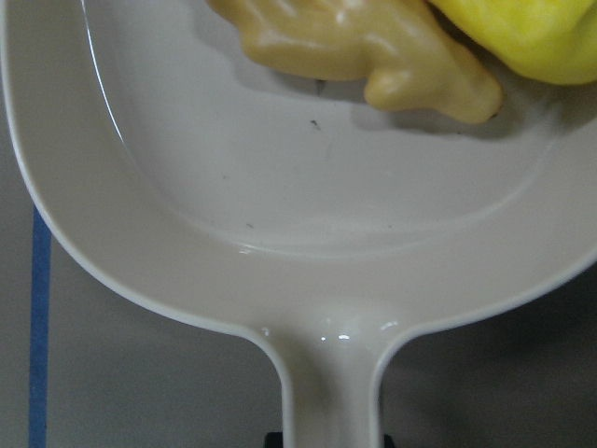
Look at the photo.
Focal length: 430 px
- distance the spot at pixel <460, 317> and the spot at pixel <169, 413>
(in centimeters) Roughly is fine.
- Roughly 15 cm.
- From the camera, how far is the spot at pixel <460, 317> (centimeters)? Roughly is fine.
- 13 cm from the camera.
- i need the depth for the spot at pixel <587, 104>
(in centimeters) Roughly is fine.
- The spot at pixel <587, 104> sits about 15 cm away.
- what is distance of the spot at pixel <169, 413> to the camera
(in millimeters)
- Maybe 207 mm.
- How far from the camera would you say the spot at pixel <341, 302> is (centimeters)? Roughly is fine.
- 16 cm.
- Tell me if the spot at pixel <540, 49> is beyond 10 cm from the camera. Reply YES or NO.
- YES
